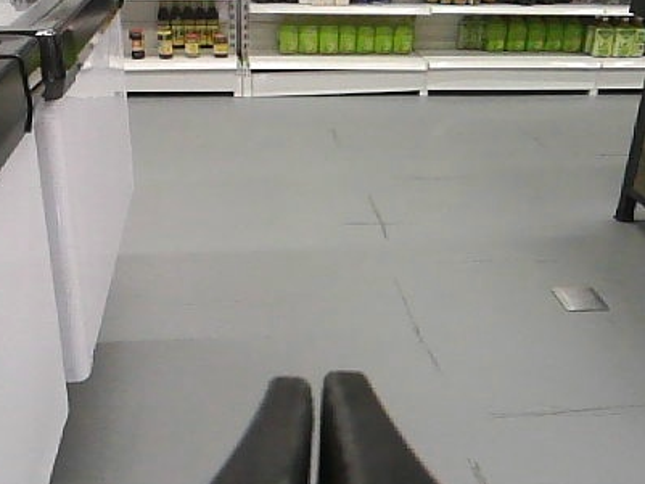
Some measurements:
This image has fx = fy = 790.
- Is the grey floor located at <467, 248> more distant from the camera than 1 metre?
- Yes.
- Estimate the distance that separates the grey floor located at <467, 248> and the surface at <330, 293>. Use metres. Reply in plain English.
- The grey floor located at <467, 248> and the surface at <330, 293> sit about 0.51 metres from each other.
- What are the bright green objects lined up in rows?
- Packaged products on shelves
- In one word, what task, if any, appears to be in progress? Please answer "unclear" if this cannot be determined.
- Unclear
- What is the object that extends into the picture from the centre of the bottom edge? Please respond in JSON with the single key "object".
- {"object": "gripper fingers"}
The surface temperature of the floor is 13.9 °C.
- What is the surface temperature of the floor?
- The surface temperature of the floor is 13.9 °C.
